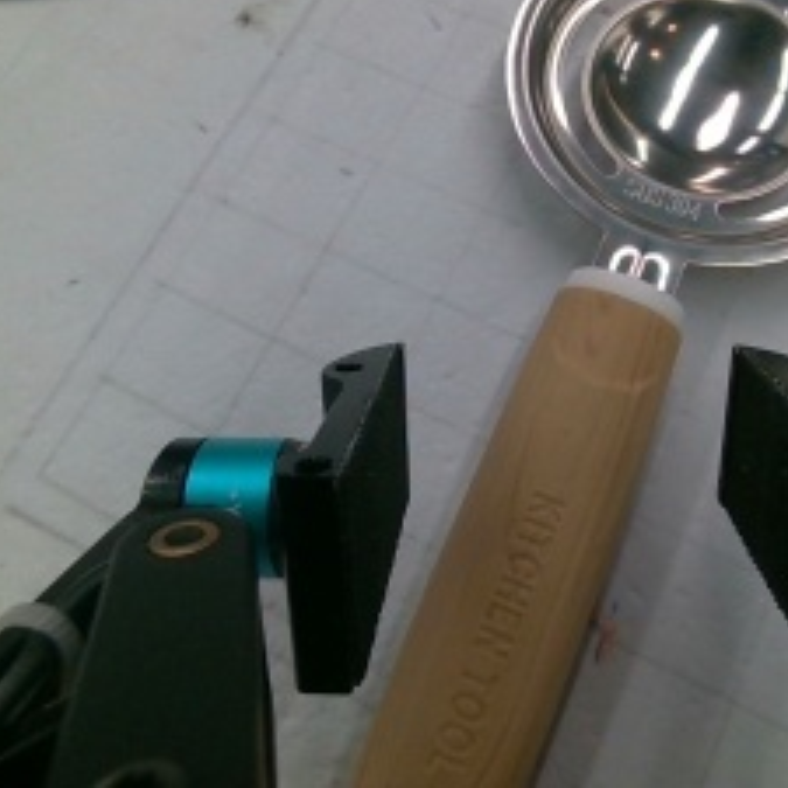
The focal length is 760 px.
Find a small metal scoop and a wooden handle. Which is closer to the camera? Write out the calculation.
Small metal scoop: at (712, 68), depth ≈ 13.9 cm
Wooden handle: at (471, 709), depth ≈ 9.9 cm
Compare the depths: 9.9 < 13.9
Closer to the camera: wooden handle
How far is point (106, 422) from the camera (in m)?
0.13
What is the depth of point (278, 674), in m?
0.11
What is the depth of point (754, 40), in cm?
14.1
